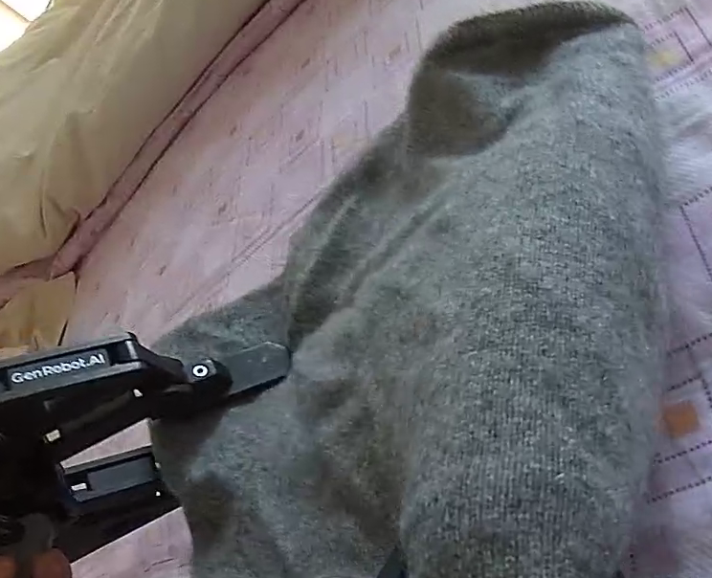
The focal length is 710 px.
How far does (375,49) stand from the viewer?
1.361 ft

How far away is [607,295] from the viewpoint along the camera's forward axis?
5.24 inches

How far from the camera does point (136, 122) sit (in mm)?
653

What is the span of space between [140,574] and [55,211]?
18.39 inches

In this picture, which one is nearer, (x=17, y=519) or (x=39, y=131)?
(x=17, y=519)

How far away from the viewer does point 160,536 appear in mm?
378

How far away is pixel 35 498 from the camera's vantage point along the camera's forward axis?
236mm

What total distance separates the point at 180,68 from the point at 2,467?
468 millimetres

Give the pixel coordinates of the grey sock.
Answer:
(493, 299)

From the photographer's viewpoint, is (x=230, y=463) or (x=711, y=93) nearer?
(x=711, y=93)

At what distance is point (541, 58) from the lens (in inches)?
8.29

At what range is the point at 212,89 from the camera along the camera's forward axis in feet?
2.055

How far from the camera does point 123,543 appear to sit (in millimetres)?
413

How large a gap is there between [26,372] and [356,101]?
0.245m

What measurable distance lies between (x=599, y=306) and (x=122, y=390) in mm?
172

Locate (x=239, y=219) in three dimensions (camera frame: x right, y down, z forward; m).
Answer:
(-0.075, -0.045, 0.456)

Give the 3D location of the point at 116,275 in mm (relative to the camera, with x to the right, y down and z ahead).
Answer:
(-224, -18, 640)

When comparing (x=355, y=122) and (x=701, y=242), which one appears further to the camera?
(x=355, y=122)
